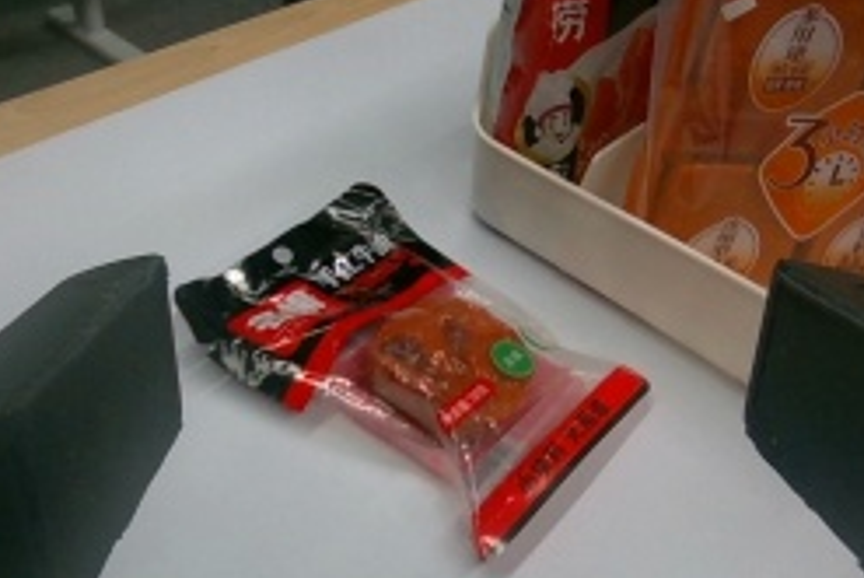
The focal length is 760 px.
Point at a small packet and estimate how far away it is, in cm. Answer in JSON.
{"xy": [348, 320], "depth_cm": 28.2}
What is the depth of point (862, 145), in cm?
28.9
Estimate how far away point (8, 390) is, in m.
0.068
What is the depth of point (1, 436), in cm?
6.5
